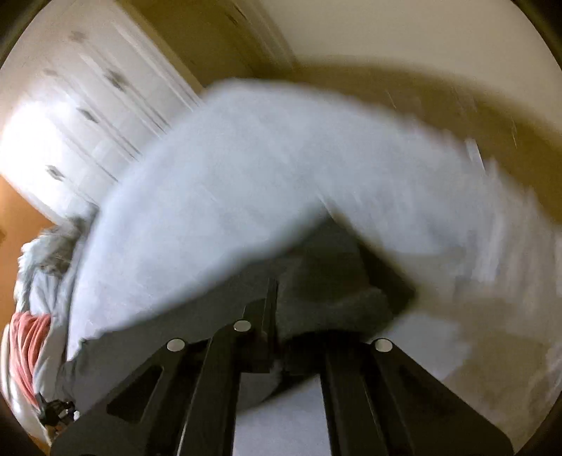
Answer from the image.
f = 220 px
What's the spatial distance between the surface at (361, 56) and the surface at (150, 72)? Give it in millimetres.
1805 mm.

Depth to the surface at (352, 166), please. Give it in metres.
0.196 m.

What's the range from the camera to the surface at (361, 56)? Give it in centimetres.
119.7 cm.

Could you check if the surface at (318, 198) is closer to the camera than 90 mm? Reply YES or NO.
NO.

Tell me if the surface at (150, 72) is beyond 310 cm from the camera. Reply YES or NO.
NO.

